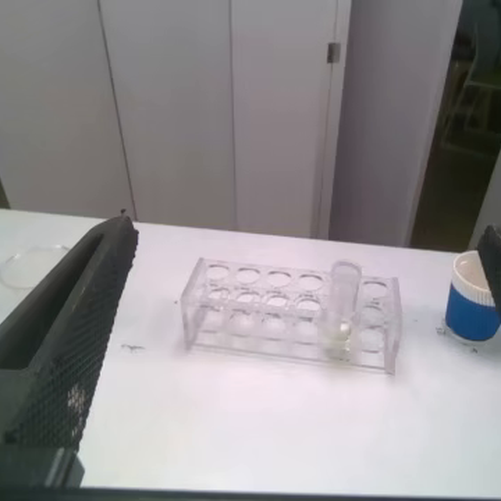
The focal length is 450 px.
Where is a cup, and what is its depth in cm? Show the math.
Pixel: (472, 315)
Edges: (453, 263), (479, 340)
Span in pixels = sqrt((479 - 453)**2 + (340 - 263)**2) = 81 px
True span ~ 9.6 cm
Distance = focal length * true span / span in pixels = 450 * 9.6 / 81 = 53.3 cm
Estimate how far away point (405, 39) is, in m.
1.126
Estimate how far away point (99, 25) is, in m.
1.345
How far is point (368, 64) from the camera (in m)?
1.212
